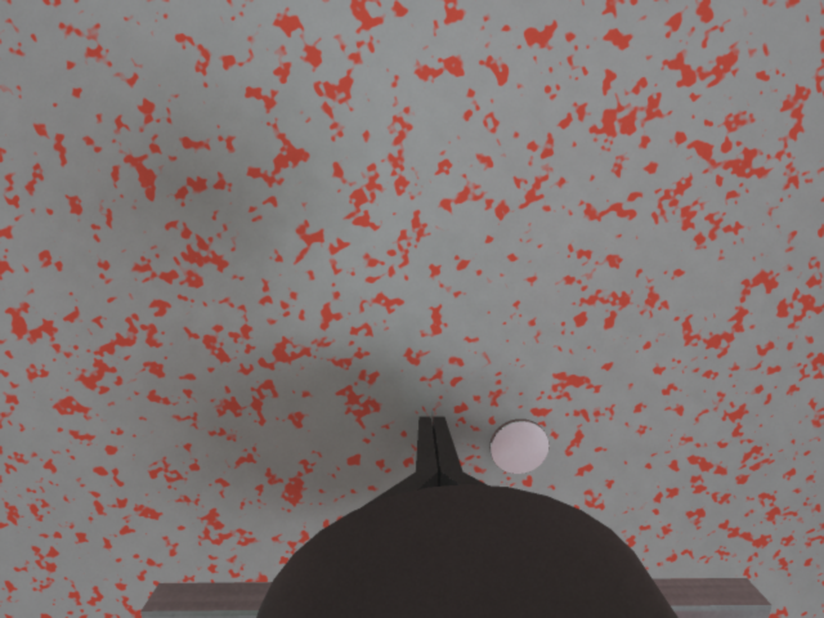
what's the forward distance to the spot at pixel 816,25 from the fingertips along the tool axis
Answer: Roughly 0.5 cm ahead of the tips.
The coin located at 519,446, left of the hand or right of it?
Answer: Right for the coin located at 519,446.
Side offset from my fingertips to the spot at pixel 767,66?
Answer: 9.7 cm to the right, roughly.
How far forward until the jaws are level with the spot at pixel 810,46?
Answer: 0.5 cm ahead.
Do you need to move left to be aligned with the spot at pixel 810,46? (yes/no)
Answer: no
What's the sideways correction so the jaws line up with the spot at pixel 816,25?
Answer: It's 10.9 cm to the right.
